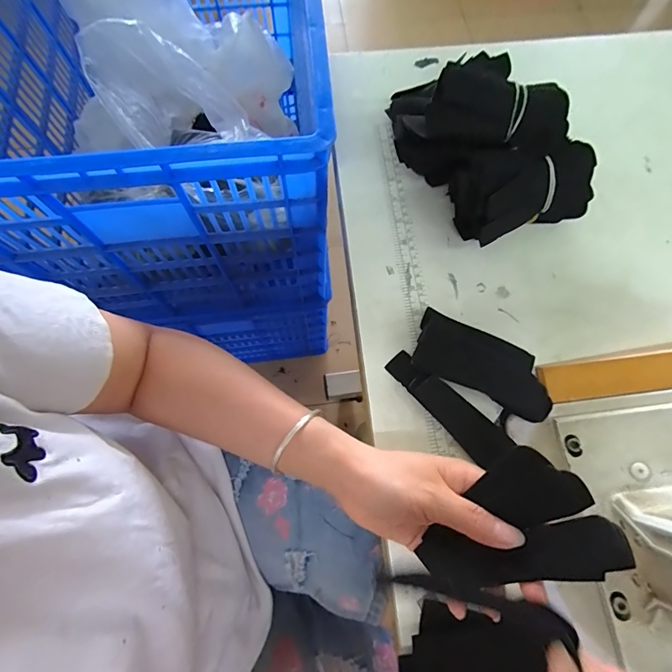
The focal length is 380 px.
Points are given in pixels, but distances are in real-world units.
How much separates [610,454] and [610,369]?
0.240 ft

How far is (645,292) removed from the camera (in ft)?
1.208

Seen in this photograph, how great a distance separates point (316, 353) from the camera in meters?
1.117

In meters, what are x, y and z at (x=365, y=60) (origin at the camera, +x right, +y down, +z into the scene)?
(0.034, -0.325, 0.452)

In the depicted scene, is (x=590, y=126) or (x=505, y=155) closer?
(x=505, y=155)

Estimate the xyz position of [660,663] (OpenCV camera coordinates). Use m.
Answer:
(0.223, 0.224, 0.262)

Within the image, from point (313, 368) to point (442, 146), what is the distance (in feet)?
2.842

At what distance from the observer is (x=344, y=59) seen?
0.441 metres

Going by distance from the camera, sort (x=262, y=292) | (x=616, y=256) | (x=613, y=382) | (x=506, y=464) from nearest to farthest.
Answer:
(x=506, y=464) → (x=613, y=382) → (x=616, y=256) → (x=262, y=292)

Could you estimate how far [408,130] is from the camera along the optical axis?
1.137ft

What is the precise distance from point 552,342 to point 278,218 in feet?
1.142

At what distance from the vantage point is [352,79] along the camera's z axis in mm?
434

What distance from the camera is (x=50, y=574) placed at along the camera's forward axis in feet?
0.645

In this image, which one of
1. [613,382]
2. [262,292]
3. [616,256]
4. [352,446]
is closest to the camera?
[352,446]

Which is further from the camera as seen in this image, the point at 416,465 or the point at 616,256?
the point at 616,256

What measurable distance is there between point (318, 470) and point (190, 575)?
5.80 inches

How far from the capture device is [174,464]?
375 mm

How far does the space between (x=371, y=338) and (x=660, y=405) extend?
0.242 m

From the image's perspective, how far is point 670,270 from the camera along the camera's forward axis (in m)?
0.376

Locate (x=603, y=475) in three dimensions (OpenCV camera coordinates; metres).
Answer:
(0.211, 0.110, 0.302)

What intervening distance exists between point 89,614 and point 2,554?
7.5 centimetres

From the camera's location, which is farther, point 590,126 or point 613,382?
point 590,126

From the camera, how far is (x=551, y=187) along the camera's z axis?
34.0 cm
